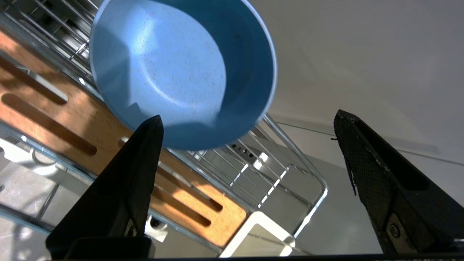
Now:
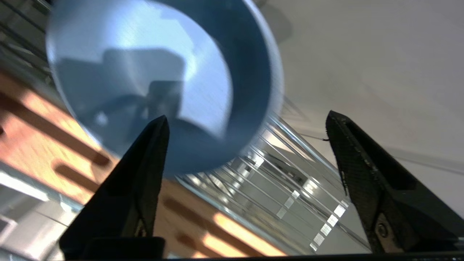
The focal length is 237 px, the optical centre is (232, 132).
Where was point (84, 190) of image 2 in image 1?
[38, 128]
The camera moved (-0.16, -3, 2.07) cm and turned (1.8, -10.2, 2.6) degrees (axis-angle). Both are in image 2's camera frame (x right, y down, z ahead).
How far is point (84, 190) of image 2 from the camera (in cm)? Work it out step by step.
Match in image 1: (38, 128)
Lens distortion: small
Corrected for the turn = (38, 128) rotated by (-1.8, 10.2, -2.6) degrees = (100, 142)
Disparity in y = 142 - 190 = -48 px
Pixels from centre = 142 - 132 = 10 px
Depth = (focal length × move down - pixels from centre × move ahead) / disparity = (237 × (-3) - 10 × 2.07) / (-48) = (-711 - 20.7) / (-48) = -731.7 / (-48) = 15.2 cm
